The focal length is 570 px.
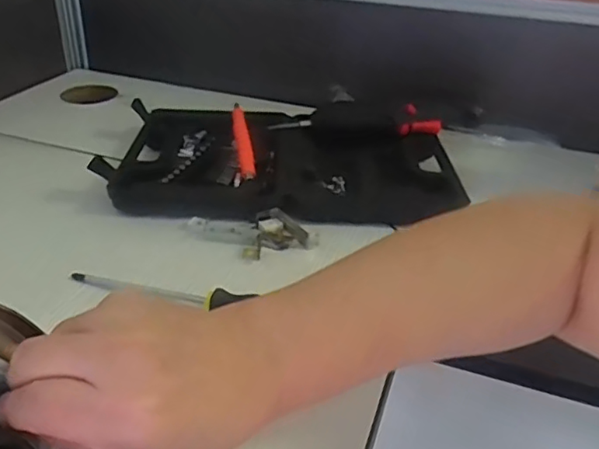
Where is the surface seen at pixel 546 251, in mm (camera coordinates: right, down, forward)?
(127, 14, 302)

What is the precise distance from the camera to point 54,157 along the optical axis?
0.636 meters

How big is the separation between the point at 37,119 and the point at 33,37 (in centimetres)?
17.8

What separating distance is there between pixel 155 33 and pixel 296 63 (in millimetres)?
220

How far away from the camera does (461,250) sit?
304 millimetres

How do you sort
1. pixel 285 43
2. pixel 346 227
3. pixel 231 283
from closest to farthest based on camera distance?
pixel 231 283 → pixel 346 227 → pixel 285 43

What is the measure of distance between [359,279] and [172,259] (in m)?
0.242

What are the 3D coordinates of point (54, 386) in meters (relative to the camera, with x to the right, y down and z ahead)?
(-0.087, 0.058, 0.200)

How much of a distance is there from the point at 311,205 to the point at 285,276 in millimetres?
86

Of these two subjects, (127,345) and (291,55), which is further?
(291,55)

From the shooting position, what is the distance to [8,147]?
654 mm

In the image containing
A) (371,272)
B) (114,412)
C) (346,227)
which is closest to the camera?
(114,412)

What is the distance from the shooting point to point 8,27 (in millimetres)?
785

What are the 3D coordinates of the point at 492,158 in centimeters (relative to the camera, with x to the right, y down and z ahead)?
(22.6, -7.7, 68.2)

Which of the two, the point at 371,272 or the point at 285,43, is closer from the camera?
the point at 371,272

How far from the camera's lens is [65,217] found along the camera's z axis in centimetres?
53.7

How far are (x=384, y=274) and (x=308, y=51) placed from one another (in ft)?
1.832

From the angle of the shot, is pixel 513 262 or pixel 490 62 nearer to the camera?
pixel 513 262

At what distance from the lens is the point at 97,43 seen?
876 mm

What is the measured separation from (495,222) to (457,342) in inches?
2.82

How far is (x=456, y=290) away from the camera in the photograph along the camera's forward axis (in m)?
0.290

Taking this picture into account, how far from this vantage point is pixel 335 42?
75.8cm

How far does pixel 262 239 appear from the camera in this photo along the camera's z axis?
50.7cm
